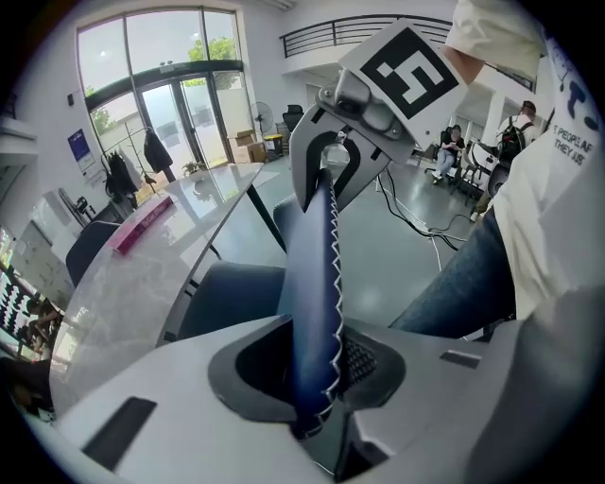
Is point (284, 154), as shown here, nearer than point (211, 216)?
No

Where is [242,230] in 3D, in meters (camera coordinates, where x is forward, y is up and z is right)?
(1.402, 0.163, -0.611)

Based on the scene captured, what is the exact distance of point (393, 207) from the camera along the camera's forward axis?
1.45 m

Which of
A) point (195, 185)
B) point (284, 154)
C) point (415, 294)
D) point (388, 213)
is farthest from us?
point (284, 154)

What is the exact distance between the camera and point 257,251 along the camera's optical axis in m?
1.18

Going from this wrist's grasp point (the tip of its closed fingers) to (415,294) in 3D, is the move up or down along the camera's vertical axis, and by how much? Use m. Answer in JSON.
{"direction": "down", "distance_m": 0.276}

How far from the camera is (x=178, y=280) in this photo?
0.19 m

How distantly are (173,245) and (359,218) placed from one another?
1.43 meters

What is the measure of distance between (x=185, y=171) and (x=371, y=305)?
119.3cm

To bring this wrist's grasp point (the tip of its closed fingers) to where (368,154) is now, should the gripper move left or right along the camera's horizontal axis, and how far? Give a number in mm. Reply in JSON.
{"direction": "right", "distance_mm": 58}

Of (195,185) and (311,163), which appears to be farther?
(195,185)

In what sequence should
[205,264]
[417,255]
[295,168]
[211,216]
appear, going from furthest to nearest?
[205,264]
[417,255]
[211,216]
[295,168]

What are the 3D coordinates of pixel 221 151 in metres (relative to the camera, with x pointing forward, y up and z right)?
(2.958, 2.390, -2.030)

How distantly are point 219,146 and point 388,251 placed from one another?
13.548 feet

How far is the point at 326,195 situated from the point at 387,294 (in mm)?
951

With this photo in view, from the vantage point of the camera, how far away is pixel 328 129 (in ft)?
0.38

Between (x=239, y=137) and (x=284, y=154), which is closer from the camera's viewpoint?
(x=239, y=137)

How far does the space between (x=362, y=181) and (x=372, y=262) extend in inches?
39.95

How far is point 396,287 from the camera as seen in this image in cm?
85.4

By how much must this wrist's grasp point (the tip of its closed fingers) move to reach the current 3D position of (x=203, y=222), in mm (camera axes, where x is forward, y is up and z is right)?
(181, 108, -234)

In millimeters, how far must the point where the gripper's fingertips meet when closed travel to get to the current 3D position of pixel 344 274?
928

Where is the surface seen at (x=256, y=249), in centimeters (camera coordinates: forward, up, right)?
(120.5, -2.7, -39.2)

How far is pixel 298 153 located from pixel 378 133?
8.2 cm

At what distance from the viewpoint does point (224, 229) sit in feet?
4.74

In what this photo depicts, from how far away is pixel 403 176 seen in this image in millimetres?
2144

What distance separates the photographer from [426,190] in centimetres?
177.5

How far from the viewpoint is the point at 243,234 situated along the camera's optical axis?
135.2 cm
